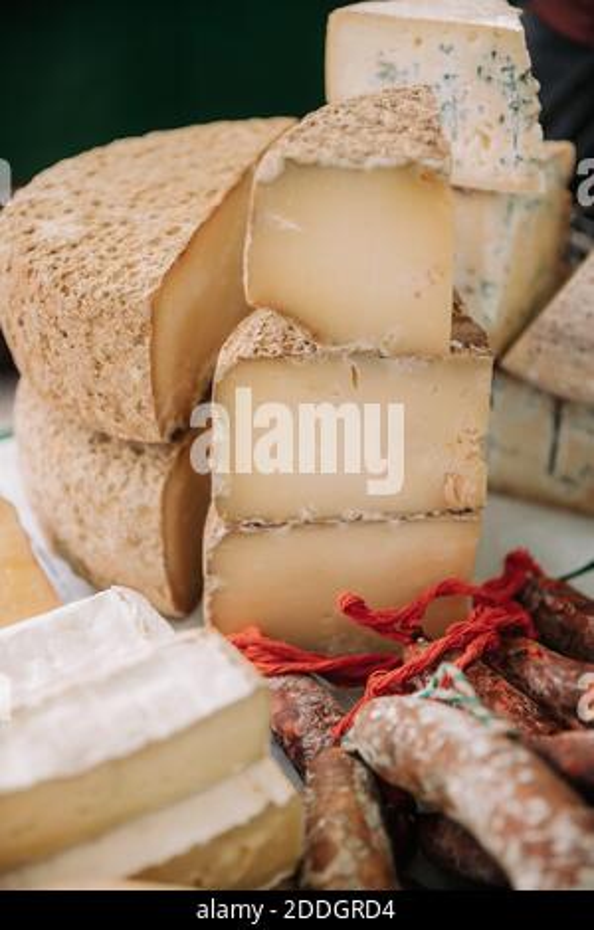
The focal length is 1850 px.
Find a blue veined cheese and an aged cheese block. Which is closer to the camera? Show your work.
Blue veined cheese: at (513, 248), depth ≈ 98.6 cm
Aged cheese block: at (349, 426), depth ≈ 85.5 cm
Comparison: 85.5 < 98.6
Closer to the camera: aged cheese block
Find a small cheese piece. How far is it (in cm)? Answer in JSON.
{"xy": [327, 570], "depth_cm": 89.0}
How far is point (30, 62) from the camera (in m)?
1.322
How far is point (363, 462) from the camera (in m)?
0.862
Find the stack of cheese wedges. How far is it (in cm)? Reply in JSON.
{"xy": [361, 357], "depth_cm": 83.5}
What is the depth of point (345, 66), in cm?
97.3
